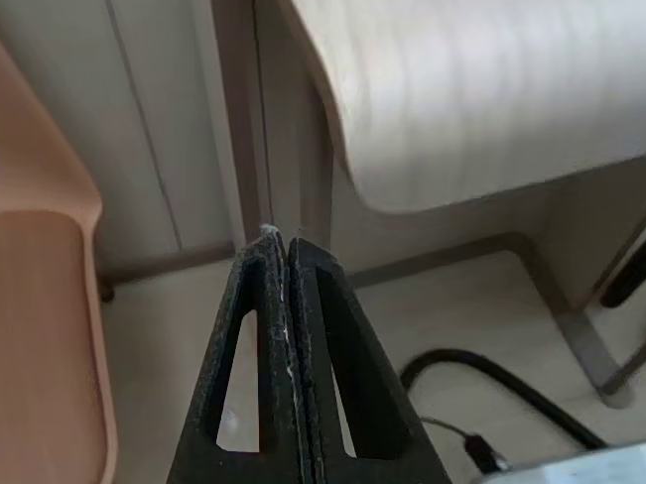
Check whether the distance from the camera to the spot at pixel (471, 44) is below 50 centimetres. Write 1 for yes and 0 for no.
1

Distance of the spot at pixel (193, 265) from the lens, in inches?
Roughly 41.6 inches

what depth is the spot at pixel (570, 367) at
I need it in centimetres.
Roughly 100.8 centimetres

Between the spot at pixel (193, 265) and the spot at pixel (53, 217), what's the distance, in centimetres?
Roughly 47.4 centimetres

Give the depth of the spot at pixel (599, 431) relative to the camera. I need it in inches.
Roughly 37.8 inches

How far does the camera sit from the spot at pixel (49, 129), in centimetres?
Roughly 55.7 centimetres

